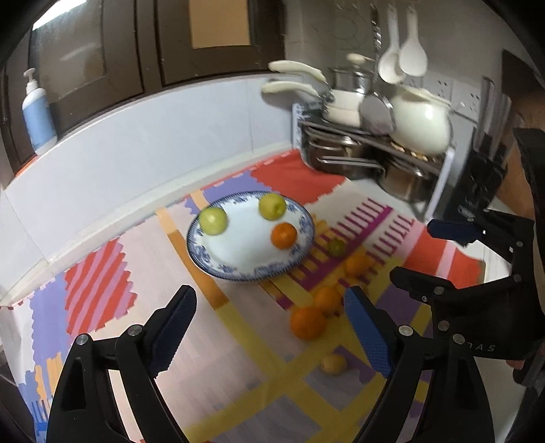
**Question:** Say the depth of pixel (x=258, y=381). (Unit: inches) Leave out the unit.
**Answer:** 7.4

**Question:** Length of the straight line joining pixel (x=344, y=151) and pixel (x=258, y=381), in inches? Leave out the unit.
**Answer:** 18.1

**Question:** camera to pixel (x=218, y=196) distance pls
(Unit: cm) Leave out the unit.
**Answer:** 44.8

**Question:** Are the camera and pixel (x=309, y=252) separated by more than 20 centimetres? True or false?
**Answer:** True

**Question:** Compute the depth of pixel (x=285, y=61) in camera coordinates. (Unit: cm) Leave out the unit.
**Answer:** 34.0

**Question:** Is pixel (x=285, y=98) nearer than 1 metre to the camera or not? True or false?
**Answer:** True

